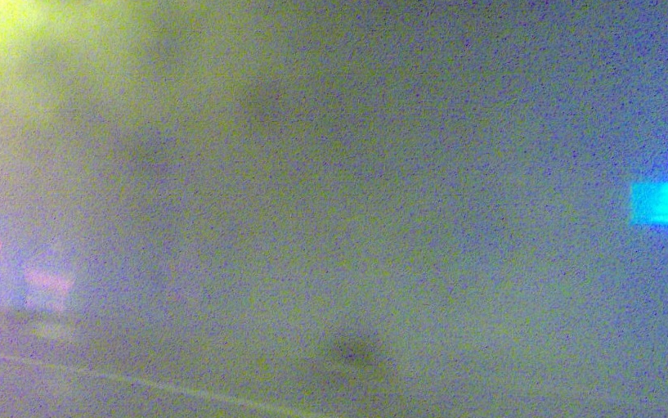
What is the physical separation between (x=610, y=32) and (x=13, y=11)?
6780mm

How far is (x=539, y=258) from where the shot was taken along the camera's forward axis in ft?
21.4

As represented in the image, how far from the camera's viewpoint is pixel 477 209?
269 inches

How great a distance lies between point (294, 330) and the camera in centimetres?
759

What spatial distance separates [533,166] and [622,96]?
0.80 metres

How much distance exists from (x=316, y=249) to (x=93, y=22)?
382 cm

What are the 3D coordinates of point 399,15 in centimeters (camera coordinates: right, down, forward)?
(54, -161, 710)

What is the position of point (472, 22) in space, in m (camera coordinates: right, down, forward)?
(1.10, -1.46, 6.80)

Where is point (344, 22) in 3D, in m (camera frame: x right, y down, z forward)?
(0.08, -1.63, 7.39)

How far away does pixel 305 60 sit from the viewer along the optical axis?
7.73 meters

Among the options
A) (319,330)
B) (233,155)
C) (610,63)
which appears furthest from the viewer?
(233,155)

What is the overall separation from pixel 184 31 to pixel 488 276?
401cm

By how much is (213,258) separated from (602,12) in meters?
4.19

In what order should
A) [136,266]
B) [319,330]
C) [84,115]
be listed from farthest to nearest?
1. [84,115]
2. [136,266]
3. [319,330]

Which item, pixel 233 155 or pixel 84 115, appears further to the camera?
pixel 84 115

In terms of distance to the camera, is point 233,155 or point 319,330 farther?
point 233,155

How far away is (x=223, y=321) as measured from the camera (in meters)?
8.09

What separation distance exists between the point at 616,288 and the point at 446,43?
2279 millimetres

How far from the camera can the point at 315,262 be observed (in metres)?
7.69

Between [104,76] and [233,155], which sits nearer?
[233,155]

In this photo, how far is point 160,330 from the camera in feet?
27.7

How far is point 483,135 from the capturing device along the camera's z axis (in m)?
6.82

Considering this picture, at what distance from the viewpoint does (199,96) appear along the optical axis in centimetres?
846
